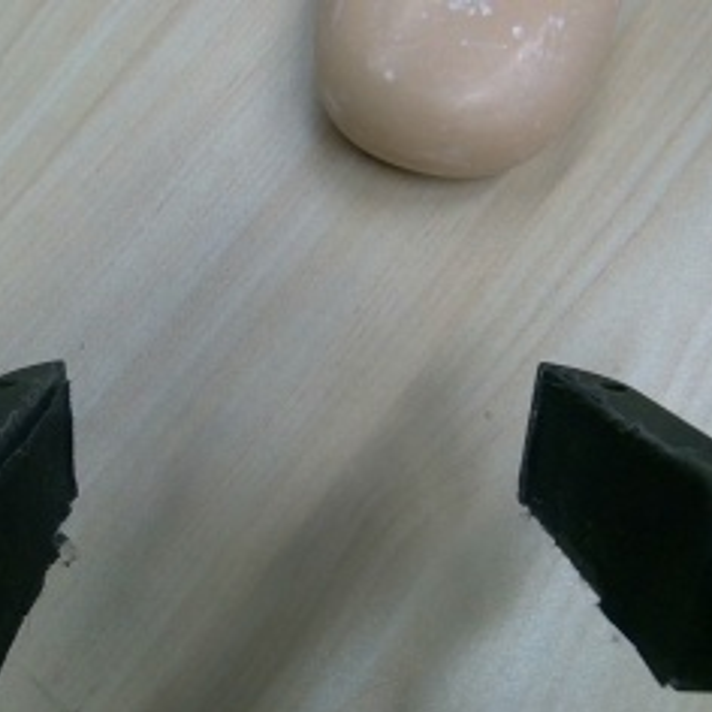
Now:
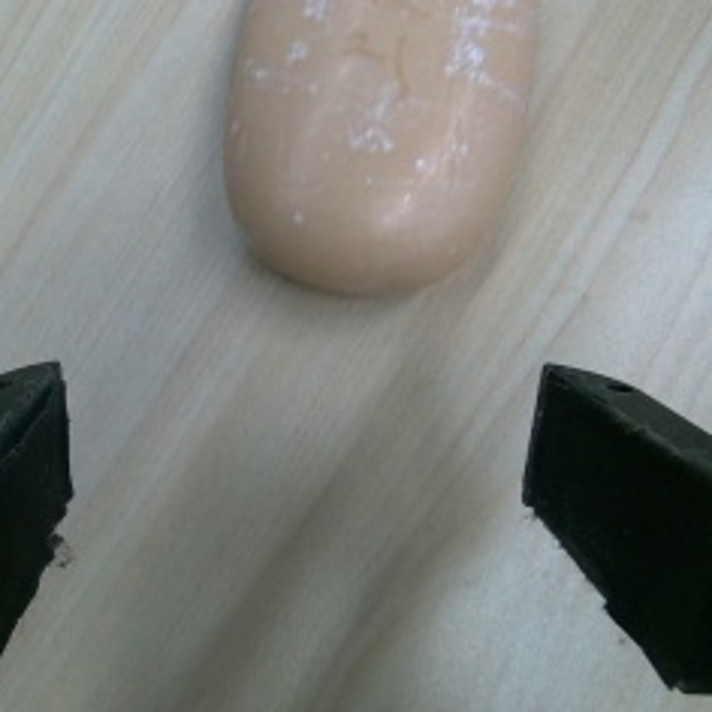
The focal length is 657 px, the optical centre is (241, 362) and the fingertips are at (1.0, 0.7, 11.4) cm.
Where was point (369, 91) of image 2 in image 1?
out of view
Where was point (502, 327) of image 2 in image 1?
[572, 229]
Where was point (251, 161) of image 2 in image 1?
[347, 19]
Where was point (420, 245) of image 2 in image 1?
[508, 113]
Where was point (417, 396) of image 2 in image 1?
[482, 288]
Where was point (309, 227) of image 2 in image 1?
[399, 85]
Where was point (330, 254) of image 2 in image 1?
[417, 114]
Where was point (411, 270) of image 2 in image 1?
[496, 139]
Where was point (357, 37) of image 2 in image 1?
out of view
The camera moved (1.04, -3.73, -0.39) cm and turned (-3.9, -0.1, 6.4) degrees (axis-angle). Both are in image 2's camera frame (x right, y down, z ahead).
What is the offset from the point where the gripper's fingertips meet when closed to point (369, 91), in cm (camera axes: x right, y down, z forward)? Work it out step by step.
Same point in image 1: out of view, so can't triangulate
Depth ≈ 11.8 cm
Right of the camera = (x - centre x) * depth / focal length = (369 - 241) * 11.8 / 657 = 2.3 cm
Down from the camera = (y - centre y) * depth / focal length = (91 - 362) * 11.8 / 657 = -4.9 cm
Offset = (right, down, depth) - fingertips = (2.3, -4.9, 11.8) - (1.0, 0.7, 11.4) = (1.3, -5.6, 0.4) cm
Between the fingers? no
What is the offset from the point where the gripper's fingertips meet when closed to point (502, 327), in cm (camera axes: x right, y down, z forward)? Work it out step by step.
Same point in image 1: (572, 229)
Lens distortion: small
Corrected for the turn = (572, 229) rotated by (3.9, 0.1, -6.4) degrees = (560, 145)
Parallax in y = 145 - 327 = -182 px
Pixels from centre = 145 - 362 = -217 px
Depth = (focal length * move down - pixels from centre * move ahead) / parallax = (657 * (-3.73) - (-217) * (-0.39)) / (-182) = (-2450.61 - 84.63) / (-182) = -2535.24 / (-182) = 13.9 cm
Right of the camera = (x - centre x) * depth / focal length = (502 - 241) * 13.9 / 657 = 5.5 cm
Down from the camera = (y - centre y) * depth / focal length = (327 - 362) * 13.9 / 657 = -0.7 cm
Offset = (right, down, depth) - fingertips = (5.5, -0.7, 13.9) - (1.0, 0.7, 11.4) = (4.5, -1.4, 2.5) cm
Between the fingers? no
